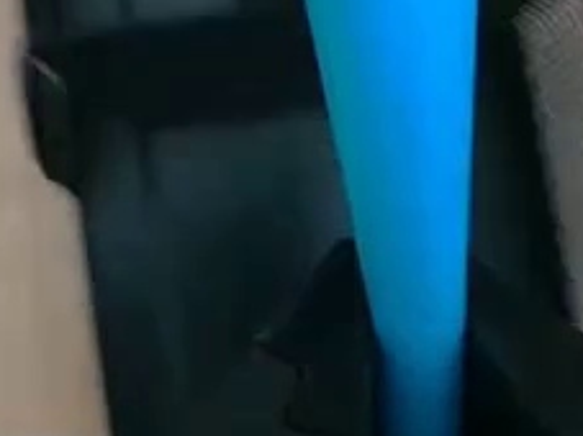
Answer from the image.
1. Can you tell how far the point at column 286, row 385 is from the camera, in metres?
0.068m
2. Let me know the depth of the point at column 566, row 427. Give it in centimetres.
6.1cm
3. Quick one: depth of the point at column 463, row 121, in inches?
3.1in
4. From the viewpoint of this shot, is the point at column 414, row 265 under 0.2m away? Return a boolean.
true
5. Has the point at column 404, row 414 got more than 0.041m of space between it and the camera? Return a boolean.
true
